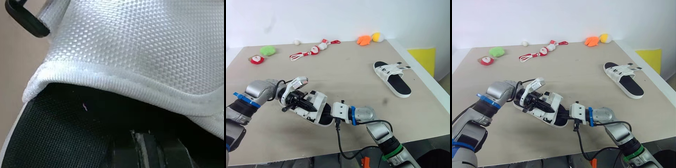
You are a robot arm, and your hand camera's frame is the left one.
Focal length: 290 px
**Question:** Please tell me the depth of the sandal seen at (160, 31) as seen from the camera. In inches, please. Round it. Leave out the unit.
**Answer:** 4

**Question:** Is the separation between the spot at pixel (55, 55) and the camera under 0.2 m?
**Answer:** yes

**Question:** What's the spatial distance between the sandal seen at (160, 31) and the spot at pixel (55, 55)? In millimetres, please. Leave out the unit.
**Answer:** 36

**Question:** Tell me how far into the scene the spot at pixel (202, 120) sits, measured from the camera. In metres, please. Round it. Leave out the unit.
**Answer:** 0.10

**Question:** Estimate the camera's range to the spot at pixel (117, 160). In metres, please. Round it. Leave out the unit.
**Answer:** 0.07

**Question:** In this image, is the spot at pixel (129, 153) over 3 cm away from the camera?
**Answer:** yes

